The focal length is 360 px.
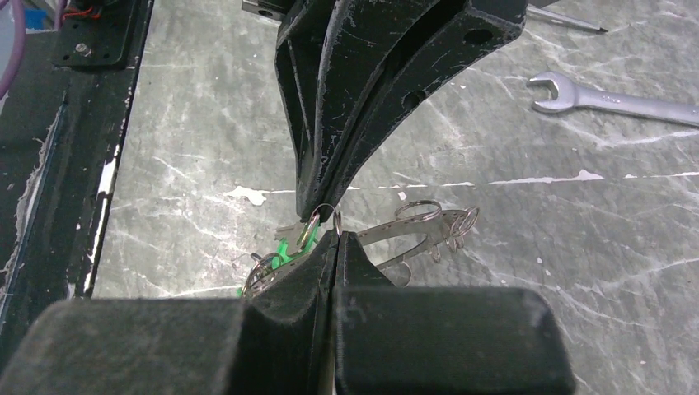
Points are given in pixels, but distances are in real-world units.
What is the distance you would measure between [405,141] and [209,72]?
0.208 m

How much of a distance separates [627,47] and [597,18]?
0.044 metres

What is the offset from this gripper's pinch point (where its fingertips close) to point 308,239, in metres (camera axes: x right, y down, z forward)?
(-0.016, 0.001, 0.012)

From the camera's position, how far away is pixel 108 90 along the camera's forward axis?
1.149ft

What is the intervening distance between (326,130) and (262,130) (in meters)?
0.219

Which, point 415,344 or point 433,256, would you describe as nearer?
point 415,344

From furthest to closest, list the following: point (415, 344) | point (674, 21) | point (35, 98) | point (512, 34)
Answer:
point (674, 21) → point (35, 98) → point (512, 34) → point (415, 344)

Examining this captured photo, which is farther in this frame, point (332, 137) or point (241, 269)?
point (241, 269)

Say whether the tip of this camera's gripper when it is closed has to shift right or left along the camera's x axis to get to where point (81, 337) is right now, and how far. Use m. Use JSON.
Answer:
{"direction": "left", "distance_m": 0.019}

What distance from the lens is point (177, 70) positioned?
358 millimetres

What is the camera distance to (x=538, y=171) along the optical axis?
31.3cm

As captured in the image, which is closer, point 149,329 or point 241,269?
point 149,329

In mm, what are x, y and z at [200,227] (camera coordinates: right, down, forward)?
(-131, 27, 301)

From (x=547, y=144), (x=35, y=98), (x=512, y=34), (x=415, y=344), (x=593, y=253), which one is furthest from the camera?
(x=35, y=98)

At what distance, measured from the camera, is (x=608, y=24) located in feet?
1.202

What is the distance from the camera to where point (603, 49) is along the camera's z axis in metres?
0.356

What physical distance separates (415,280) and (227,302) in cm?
26.2

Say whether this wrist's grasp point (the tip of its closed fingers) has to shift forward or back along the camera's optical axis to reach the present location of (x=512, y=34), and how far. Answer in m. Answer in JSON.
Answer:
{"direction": "back", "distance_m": 0.052}

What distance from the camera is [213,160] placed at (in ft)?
1.057

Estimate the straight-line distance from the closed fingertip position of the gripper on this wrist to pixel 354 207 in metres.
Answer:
0.155

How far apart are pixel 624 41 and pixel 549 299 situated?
27.9 centimetres

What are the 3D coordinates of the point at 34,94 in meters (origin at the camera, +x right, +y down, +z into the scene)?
(-0.314, -0.099, 0.345)

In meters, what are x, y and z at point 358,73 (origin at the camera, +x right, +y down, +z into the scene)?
(0.001, -0.038, 0.112)

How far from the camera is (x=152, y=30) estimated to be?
1.236ft

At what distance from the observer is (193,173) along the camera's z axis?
0.318 meters

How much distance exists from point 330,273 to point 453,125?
26.6cm

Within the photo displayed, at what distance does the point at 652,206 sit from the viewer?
30.0 centimetres
